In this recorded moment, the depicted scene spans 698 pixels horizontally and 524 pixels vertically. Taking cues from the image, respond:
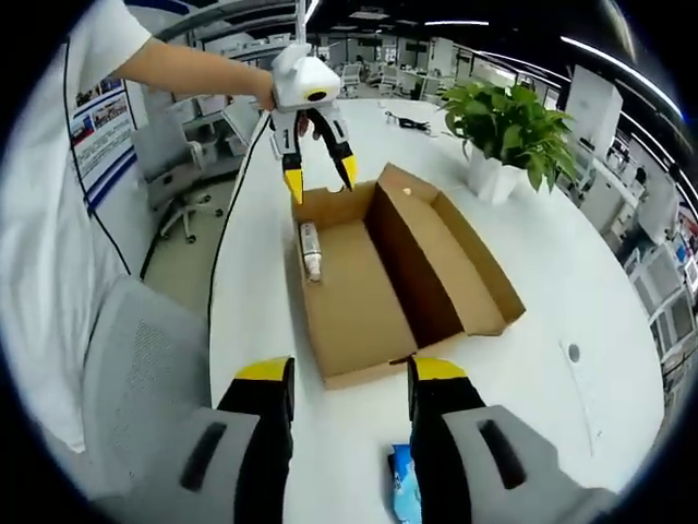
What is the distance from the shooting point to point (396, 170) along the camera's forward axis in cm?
39.0

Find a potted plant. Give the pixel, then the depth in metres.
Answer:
(507,131), 0.306 metres

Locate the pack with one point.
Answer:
(402, 486)

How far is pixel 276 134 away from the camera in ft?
0.809

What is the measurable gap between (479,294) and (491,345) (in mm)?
85

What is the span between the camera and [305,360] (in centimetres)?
28.2

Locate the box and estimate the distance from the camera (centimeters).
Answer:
(360, 306), 33.1 centimeters

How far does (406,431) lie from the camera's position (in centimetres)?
21.8

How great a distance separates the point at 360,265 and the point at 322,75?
0.288m

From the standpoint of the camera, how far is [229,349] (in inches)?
11.19

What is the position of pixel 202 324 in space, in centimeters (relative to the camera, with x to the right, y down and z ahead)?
(-23.9, 10.8, 30.4)

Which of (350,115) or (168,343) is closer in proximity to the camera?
(168,343)

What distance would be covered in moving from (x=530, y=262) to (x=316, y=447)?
0.517m

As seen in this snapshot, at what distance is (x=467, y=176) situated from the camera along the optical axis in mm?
601

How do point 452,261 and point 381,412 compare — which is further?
point 452,261

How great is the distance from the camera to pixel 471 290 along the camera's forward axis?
290 millimetres

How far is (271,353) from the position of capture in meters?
0.286

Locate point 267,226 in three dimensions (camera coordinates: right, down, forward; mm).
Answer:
(-170, -64, 450)

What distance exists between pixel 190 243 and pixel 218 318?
155.8cm

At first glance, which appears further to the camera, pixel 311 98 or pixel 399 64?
pixel 399 64
